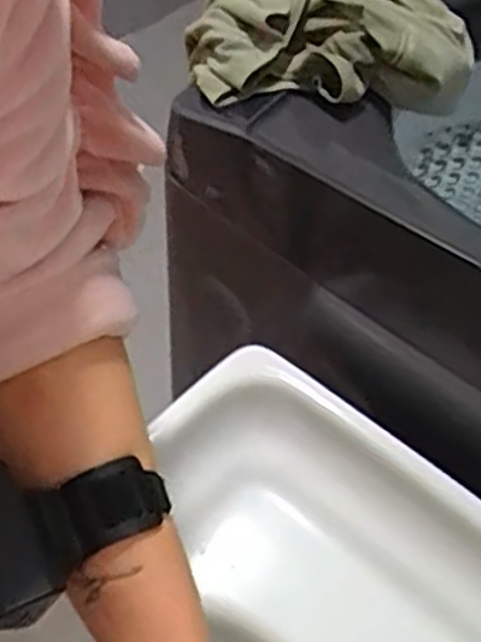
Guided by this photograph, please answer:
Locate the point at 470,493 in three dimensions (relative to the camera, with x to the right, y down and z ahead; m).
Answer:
(0.149, 0.112, 0.555)

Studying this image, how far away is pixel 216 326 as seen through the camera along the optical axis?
29.34 inches

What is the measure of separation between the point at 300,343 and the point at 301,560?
0.18 m

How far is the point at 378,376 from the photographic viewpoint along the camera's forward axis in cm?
63.5

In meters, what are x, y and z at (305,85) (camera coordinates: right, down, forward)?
(0.049, -0.175, 0.624)

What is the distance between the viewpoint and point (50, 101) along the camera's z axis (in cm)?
31.3

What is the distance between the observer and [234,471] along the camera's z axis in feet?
1.94

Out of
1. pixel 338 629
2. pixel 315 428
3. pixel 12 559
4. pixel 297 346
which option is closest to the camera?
pixel 12 559

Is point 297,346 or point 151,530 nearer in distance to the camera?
point 151,530

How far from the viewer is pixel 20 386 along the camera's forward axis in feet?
1.30

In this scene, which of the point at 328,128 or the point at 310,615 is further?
the point at 328,128

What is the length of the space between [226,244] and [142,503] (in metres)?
0.30

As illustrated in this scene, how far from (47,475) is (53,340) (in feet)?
0.21

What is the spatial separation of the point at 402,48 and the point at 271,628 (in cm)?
40.5

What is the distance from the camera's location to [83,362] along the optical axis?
1.328 ft

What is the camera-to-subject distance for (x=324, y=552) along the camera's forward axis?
1.849 feet

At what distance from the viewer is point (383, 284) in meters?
0.64

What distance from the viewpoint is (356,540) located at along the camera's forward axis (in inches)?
22.52

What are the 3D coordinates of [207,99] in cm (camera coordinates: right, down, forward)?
(-2.5, -16.7, 63.2)

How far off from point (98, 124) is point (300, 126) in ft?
0.92

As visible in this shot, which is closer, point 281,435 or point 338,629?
point 338,629

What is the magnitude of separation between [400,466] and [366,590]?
82 millimetres

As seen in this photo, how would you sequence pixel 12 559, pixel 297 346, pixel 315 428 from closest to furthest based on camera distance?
1. pixel 12 559
2. pixel 315 428
3. pixel 297 346
